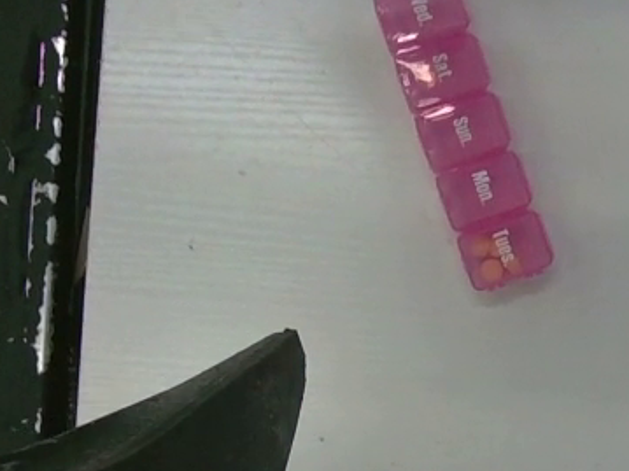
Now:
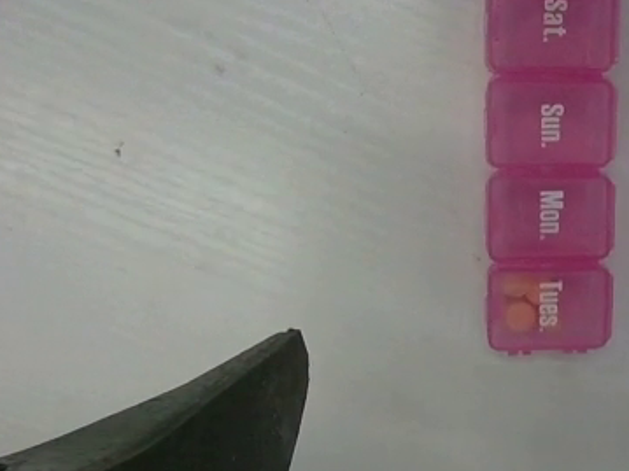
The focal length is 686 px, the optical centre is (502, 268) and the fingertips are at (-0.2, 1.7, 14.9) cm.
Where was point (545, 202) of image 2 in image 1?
[477, 180]
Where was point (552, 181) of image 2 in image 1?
[477, 166]
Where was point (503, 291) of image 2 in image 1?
[473, 253]
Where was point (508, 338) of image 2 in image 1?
[487, 283]
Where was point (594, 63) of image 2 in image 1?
[478, 85]
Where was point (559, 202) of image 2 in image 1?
[486, 177]
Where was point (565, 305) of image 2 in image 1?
[515, 245]
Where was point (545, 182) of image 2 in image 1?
[473, 168]
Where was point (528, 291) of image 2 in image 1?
[489, 248]
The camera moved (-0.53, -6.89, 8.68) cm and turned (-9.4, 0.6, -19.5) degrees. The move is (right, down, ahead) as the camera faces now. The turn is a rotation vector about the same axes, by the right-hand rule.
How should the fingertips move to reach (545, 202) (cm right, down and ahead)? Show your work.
Match in image 1: (477, 180)
Lens distortion: small
Without the rotation = (477, 180) rotated by (9.4, -0.6, 19.5) degrees = (520, 60)
Parallax in y = 60 - 202 = -142 px
Pixels from centre = 60 - 268 = -208 px
Depth = (focal length * move down - pixels from centre * move ahead) / parallax = (686 * (-6.89) - (-208) * 8.68) / (-142) = (-4726.54 - (-1805.44)) / (-142) = -2921.1 / (-142) = 20.6 cm
Right of the camera = (x - centre x) * depth / focal length = (545 - 502) * 20.6 / 686 = 1.3 cm
Down from the camera = (y - centre y) * depth / focal length = (202 - 268) * 20.6 / 686 = -2.0 cm
From the fingertips = (right, down, depth) - fingertips = (1.3, -2.0, 20.6) - (-0.2, 1.7, 14.9) = (1.5, -3.7, 5.7) cm
If I closed now, would that point be between the fingertips? no
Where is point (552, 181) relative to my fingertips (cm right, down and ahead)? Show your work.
Match in image 1: (477, 166)
Lens distortion: small
Without the rotation = (477, 166) rotated by (9.4, -0.6, 19.5) degrees = (525, 45)
Parallax in y = 45 - 181 = -136 px
Pixels from centre = 45 - 268 = -223 px
Depth = (focal length * move down - pixels from centre * move ahead) / parallax = (686 * (-6.89) - (-223) * 8.68) / (-136) = (-4726.54 - (-1935.64)) / (-136) = -2790.9 / (-136) = 20.5 cm
Right of the camera = (x - centre x) * depth / focal length = (552 - 502) * 20.5 / 686 = 1.5 cm
Down from the camera = (y - centre y) * depth / focal length = (181 - 268) * 20.5 / 686 = -2.6 cm
From the fingertips = (right, down, depth) - fingertips = (1.5, -2.6, 20.5) - (-0.2, 1.7, 14.9) = (1.7, -4.3, 5.6) cm
If I closed now, would that point be between the fingertips? no
